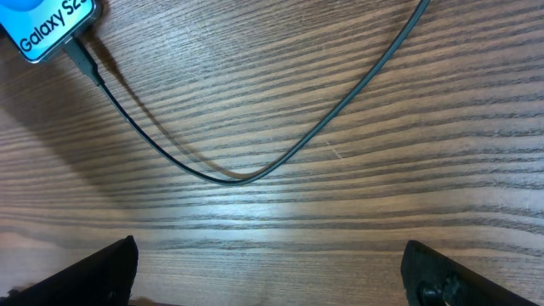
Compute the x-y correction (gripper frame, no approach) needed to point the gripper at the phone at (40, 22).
It's 16.0 cm to the left and 7.5 cm up.
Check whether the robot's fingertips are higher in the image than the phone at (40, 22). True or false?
False.
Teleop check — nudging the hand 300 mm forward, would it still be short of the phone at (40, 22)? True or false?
false
